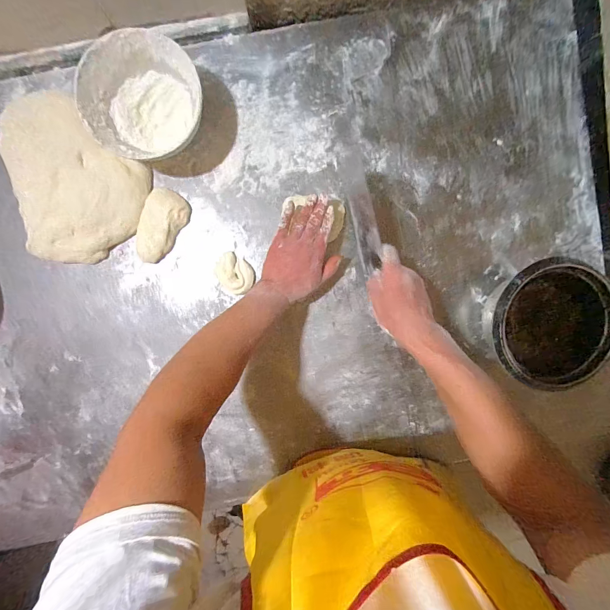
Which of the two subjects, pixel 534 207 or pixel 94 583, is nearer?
pixel 94 583

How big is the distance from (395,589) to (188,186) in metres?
0.555

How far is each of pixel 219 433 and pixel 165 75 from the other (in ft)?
1.865

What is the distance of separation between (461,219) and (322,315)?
0.946ft

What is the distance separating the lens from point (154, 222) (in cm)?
50.7

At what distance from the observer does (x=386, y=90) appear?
51.8cm

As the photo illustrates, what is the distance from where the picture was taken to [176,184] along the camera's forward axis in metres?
0.515

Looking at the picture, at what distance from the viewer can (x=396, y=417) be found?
0.558 meters

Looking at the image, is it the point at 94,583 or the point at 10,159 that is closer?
the point at 94,583

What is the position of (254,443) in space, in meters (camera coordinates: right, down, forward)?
(-0.089, 0.244, 0.554)

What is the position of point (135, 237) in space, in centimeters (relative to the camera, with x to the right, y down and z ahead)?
(-27.7, -11.1, 51.5)

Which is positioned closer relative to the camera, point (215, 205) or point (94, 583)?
point (94, 583)

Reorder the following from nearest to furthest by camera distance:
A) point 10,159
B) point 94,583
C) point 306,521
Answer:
1. point 94,583
2. point 306,521
3. point 10,159

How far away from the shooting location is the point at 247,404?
54.8 cm

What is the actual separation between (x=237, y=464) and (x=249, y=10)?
73.9 centimetres

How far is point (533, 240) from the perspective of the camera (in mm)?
540

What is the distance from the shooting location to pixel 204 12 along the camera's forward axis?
0.484 m

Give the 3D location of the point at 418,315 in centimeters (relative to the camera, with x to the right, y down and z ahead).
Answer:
(13.8, 1.3, 38.3)

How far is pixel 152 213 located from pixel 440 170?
18.84 inches

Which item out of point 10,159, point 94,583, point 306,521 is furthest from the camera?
point 10,159

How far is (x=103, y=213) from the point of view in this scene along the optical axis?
1.613ft

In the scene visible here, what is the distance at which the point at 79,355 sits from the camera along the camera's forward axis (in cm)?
53.3

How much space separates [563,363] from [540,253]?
18.6cm
